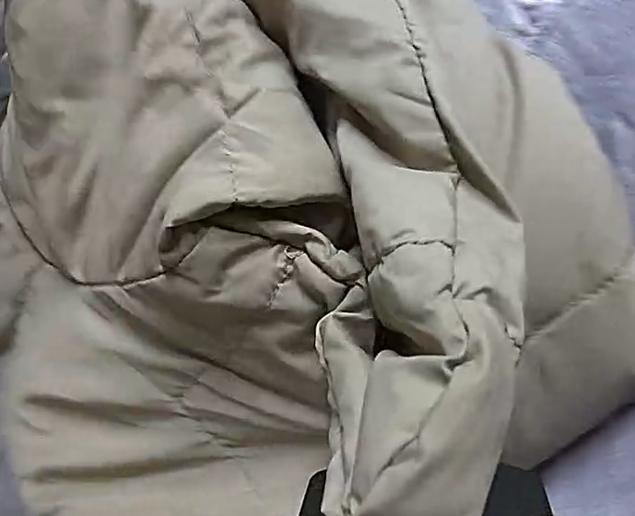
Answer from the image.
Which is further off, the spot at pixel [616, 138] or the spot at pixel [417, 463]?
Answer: spot at pixel [616, 138]
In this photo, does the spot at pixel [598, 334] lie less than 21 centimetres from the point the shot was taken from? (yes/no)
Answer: yes
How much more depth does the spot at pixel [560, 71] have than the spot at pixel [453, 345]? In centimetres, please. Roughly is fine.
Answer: 7
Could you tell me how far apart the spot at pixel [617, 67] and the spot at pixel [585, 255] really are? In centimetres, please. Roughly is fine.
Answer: 7
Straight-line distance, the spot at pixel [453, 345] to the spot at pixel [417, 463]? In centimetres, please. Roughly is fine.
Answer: 2
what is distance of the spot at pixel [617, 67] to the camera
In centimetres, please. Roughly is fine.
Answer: 15
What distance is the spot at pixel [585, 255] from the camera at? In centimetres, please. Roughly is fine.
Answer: 12
